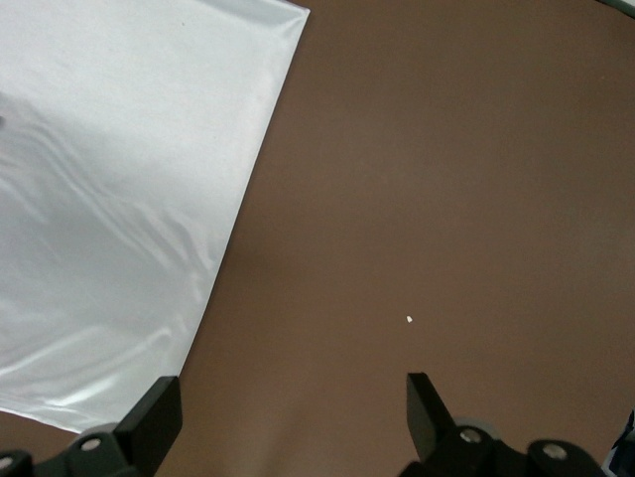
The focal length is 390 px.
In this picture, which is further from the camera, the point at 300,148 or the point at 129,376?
the point at 129,376

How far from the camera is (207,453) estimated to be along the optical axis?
0.613 metres

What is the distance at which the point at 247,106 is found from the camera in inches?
20.84

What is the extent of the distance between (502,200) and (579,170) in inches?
5.02

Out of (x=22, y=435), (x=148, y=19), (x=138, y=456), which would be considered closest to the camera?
(x=138, y=456)

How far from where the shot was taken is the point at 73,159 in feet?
1.718

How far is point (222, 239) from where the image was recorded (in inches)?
21.92

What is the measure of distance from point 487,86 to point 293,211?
13.06 inches

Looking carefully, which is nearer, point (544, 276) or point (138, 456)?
point (138, 456)

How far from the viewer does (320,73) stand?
529 millimetres

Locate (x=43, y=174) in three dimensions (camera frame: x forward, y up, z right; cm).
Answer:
(52.4, 9.0, -38.1)

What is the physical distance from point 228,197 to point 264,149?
0.277 ft

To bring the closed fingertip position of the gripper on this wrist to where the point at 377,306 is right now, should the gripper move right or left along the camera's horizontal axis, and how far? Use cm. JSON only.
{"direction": "right", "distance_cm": 9.9}

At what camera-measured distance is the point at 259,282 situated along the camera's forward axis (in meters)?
0.572

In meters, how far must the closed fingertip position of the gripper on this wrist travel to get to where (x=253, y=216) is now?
0.412

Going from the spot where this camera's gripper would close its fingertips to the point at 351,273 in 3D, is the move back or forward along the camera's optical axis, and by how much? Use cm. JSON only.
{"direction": "forward", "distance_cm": 41.6}

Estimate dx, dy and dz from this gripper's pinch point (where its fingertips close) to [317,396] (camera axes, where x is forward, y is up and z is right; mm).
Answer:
(445, -188, 6)

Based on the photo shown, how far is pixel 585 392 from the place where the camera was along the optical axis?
64.4 centimetres

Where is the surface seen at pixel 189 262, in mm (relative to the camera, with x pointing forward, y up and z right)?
(559, -33, -191)

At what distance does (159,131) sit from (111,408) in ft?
1.398

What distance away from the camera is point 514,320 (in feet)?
2.007

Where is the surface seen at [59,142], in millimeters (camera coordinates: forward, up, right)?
(519, 133, -356)

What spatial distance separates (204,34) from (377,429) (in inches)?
25.49

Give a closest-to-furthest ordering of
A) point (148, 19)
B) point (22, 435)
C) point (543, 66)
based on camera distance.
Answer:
point (148, 19) < point (543, 66) < point (22, 435)

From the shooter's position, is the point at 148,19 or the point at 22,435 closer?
the point at 148,19

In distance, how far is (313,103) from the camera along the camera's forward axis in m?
0.535

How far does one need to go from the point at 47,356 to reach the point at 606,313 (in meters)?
0.878
